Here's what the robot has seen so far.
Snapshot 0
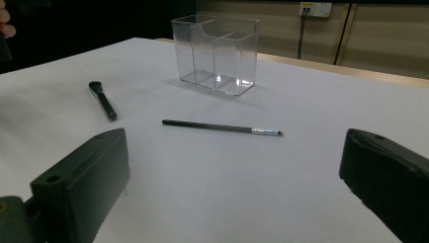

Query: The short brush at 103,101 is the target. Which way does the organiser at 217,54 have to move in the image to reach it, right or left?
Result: Left
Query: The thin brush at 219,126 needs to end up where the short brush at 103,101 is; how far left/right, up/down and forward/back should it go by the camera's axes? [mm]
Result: 173 mm to the left, 38 mm up and 60 mm forward
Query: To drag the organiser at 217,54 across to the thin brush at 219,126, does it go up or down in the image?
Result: Down
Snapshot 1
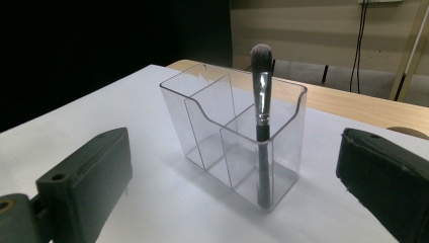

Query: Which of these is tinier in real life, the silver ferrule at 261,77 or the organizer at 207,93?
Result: The silver ferrule
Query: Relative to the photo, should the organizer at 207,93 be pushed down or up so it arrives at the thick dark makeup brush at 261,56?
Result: Up
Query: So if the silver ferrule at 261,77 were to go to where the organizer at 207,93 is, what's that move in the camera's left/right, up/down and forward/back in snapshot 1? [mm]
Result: 46 mm to the left, 11 mm down and 24 mm forward
